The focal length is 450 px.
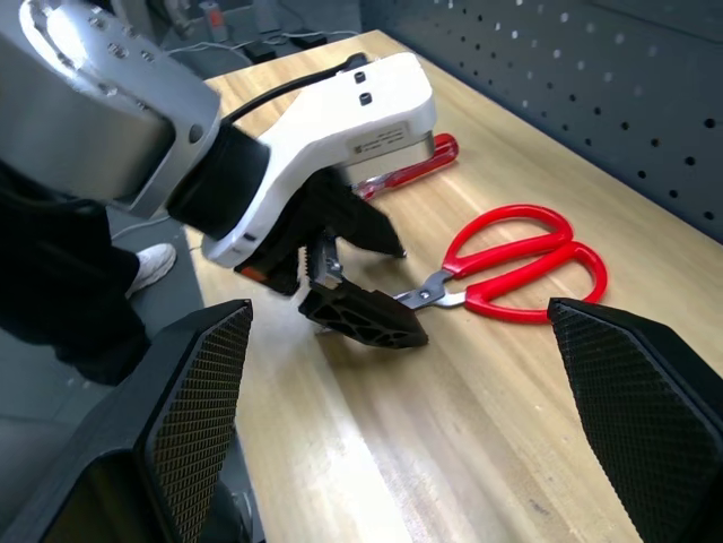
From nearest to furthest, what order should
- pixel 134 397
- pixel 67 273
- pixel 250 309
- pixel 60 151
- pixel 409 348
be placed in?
pixel 134 397 → pixel 250 309 → pixel 60 151 → pixel 409 348 → pixel 67 273

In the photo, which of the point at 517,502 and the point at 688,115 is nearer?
the point at 517,502

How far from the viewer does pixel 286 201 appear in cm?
17.8

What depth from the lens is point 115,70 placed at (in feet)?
0.458

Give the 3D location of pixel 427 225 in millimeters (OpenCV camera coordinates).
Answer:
(49, -31, 303)

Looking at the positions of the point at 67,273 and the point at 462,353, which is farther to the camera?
the point at 67,273

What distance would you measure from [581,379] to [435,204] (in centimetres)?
23.7

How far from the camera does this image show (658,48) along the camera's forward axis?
247 millimetres

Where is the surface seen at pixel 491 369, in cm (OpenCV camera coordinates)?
(6.9, 4.9, 22.3)

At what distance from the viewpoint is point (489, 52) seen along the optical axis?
39.0 cm

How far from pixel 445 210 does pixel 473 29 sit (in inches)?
7.97

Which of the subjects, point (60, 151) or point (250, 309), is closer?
point (250, 309)

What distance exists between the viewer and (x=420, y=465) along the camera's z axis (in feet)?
0.643

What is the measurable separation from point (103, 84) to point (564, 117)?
0.316m

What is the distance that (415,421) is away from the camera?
0.687 feet

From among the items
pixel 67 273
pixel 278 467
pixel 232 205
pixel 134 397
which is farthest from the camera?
pixel 67 273

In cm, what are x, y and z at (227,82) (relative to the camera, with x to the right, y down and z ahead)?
(-14.9, -22.2, 51.7)

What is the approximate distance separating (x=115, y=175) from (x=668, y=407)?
0.163m

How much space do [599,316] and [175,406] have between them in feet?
0.253

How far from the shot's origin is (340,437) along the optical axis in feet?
0.685

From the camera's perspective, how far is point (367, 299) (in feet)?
0.681

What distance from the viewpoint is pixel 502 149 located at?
352 millimetres

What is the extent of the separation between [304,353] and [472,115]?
0.886 feet
